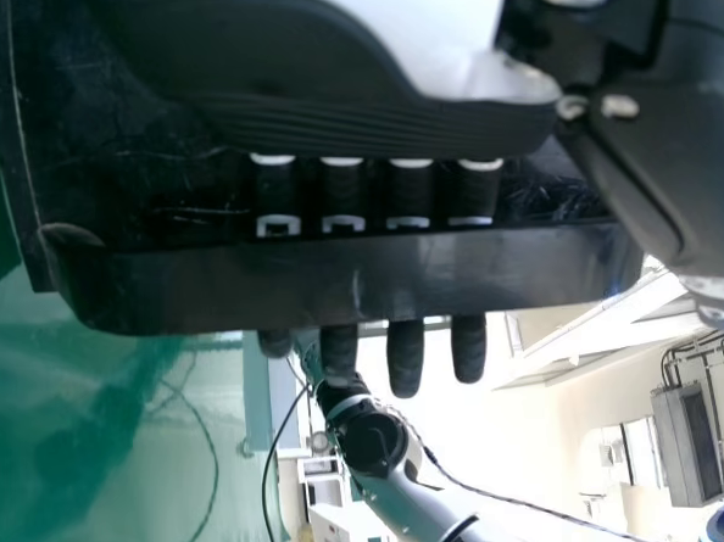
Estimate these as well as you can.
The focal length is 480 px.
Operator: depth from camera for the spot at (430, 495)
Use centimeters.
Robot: 38.6
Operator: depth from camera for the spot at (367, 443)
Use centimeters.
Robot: 42.5
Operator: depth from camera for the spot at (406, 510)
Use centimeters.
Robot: 37.8
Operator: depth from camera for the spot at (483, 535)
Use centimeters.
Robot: 33.4
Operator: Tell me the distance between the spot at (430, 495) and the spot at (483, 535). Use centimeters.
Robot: 6.4
